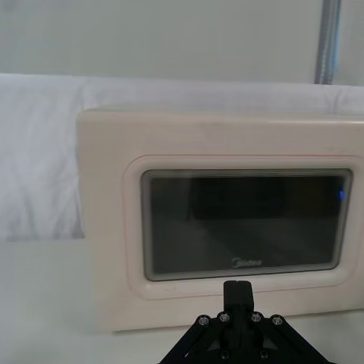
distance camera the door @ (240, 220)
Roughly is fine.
About 32 cm
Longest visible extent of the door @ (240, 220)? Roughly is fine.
About 23 cm
